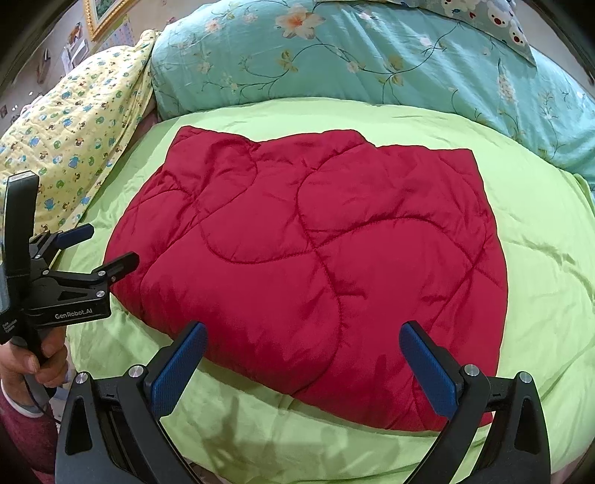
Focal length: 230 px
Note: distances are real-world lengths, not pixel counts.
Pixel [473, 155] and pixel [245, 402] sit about 397mm from each other.
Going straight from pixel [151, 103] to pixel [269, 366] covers 927mm.
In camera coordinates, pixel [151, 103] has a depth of 569mm.
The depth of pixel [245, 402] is 207mm.
